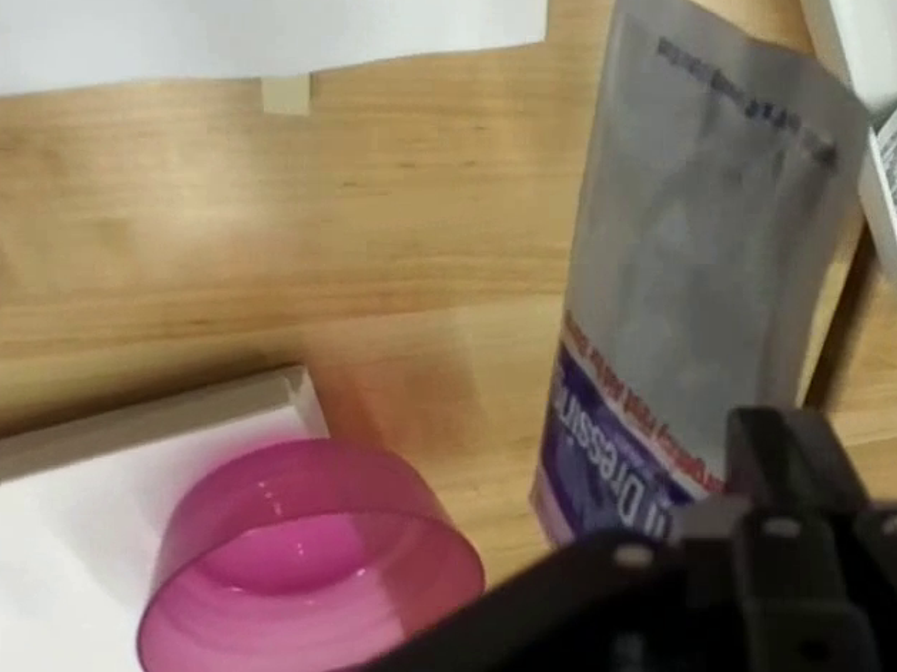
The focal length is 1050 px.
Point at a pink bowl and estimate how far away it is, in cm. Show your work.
Location: (297, 475)
Edges: (139, 656), (427, 485)
Size in pixels = sqrt((427 - 139)^2 + (656 - 485)^2) = 335 px
Real size ≈ 11.0 cm
Depth = focal length * real size / size in pixels = 1050 * 11.0 / 335 = 34.5 cm
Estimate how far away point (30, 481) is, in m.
0.345
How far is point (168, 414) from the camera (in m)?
0.359
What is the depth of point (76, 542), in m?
0.370
